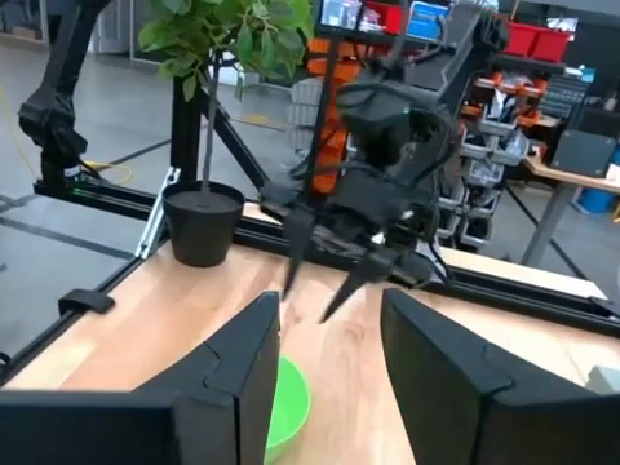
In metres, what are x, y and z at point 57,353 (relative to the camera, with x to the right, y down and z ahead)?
(-0.262, 0.125, 0.417)

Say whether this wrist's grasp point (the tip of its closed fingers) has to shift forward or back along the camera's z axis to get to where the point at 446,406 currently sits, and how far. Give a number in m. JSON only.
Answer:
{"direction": "back", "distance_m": 0.037}

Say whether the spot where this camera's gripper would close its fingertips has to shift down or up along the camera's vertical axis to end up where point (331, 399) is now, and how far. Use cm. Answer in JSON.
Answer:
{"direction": "down", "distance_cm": 15.4}

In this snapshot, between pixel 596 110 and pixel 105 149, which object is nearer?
pixel 596 110

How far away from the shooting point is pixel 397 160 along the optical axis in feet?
1.27

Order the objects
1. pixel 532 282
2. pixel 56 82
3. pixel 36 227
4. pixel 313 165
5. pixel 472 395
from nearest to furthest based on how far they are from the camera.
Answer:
1. pixel 472 395
2. pixel 56 82
3. pixel 532 282
4. pixel 36 227
5. pixel 313 165

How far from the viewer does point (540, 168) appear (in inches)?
80.94

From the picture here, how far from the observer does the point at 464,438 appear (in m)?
0.07

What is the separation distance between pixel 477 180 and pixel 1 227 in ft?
8.55

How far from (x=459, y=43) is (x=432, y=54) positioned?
0.03 m

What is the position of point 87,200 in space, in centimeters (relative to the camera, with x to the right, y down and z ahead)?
(-39.8, -5.6, 72.4)

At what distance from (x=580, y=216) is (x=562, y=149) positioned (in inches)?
85.65

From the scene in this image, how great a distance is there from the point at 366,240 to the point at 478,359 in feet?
1.11

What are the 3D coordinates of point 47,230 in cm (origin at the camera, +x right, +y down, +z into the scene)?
(-152.3, -1.1, 233.3)

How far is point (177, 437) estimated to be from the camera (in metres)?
0.04

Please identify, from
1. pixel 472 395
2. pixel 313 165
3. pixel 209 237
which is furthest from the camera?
pixel 313 165

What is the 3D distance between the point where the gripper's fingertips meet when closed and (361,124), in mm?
283

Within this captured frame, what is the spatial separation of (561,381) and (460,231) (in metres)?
2.30

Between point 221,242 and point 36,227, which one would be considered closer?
point 221,242

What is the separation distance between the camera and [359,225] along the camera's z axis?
0.39 metres

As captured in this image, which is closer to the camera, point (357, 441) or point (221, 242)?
point (357, 441)

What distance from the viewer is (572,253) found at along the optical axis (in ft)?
10.14

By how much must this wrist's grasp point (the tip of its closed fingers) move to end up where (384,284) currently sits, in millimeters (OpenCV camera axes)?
(111, 63, 556)

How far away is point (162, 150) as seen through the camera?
3411mm

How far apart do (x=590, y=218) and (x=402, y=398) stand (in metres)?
4.47

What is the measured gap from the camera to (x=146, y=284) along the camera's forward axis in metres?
0.55

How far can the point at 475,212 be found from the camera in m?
2.22
